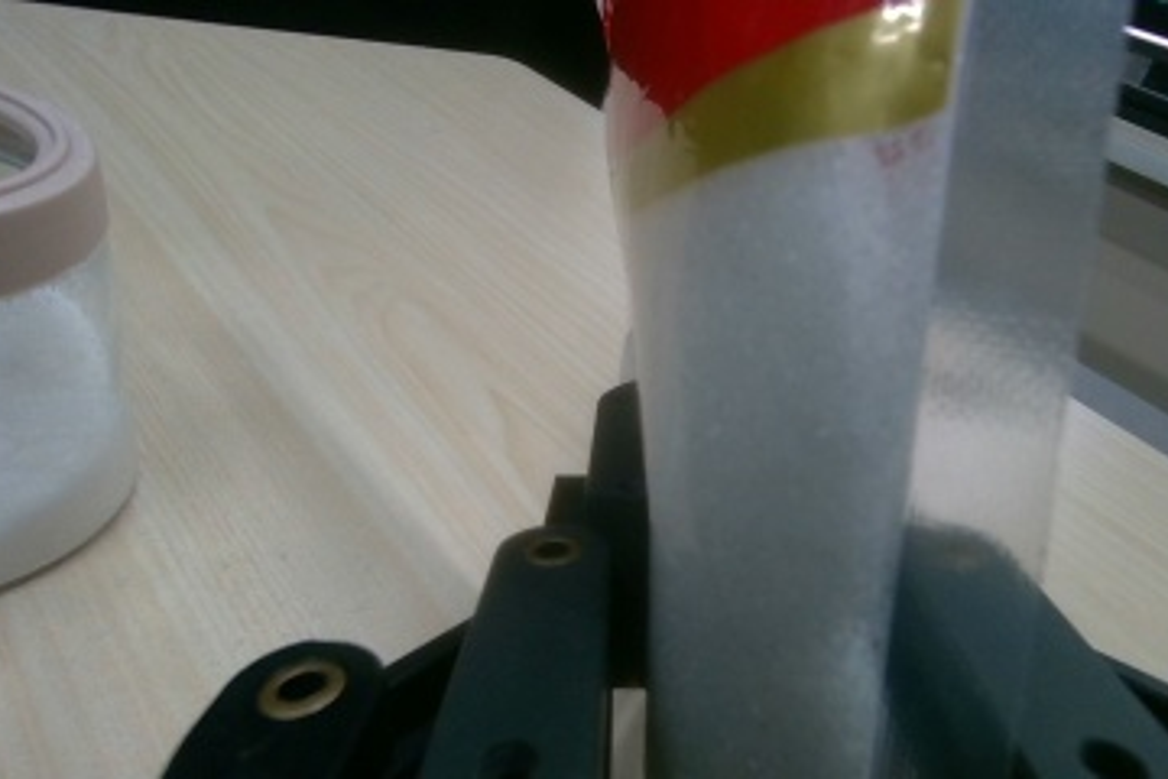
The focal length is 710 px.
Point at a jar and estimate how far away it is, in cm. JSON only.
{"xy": [24, 342], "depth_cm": 13.3}
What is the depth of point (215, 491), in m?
0.20
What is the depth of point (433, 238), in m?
0.35
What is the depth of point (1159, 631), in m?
0.27
